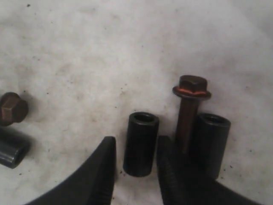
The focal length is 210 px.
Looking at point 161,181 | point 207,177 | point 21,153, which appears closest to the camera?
point 207,177

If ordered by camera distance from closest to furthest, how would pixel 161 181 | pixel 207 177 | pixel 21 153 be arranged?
pixel 207 177 → pixel 161 181 → pixel 21 153

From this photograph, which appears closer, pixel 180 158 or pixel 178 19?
pixel 180 158

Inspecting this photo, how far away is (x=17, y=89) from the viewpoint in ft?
0.432

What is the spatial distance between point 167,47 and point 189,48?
1.2 centimetres

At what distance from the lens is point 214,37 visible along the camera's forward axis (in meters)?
0.116

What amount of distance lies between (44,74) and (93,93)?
0.105 ft

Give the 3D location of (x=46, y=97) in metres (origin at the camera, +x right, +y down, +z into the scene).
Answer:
(-0.057, 0.002, 0.131)

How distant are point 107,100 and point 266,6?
0.332ft

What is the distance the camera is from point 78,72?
0.126 m

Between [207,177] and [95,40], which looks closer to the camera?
[207,177]

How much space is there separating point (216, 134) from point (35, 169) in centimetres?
12.1

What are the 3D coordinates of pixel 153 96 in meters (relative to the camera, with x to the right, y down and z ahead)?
(0.010, 0.001, 0.125)

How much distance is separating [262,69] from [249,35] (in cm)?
2.0

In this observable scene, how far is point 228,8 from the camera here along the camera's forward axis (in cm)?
11.2

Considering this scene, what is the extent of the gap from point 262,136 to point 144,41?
0.296ft

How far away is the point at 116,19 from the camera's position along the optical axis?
11.7cm

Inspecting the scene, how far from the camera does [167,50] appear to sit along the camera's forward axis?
119 mm

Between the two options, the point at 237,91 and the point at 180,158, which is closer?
the point at 180,158

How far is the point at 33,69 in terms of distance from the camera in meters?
0.128

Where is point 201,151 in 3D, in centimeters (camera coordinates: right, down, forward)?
(3.5, 3.2, 11.5)

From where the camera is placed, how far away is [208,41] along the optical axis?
11.6cm

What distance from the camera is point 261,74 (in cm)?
11.8
